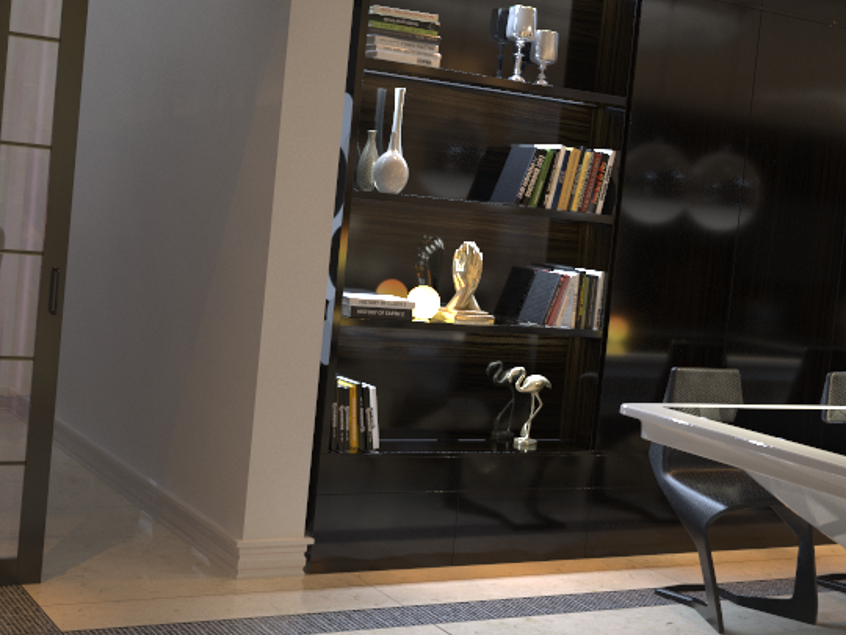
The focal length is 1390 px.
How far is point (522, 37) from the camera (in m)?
5.393
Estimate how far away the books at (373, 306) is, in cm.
517.7
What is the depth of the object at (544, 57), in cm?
550.4
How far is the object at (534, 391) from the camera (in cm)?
561.6
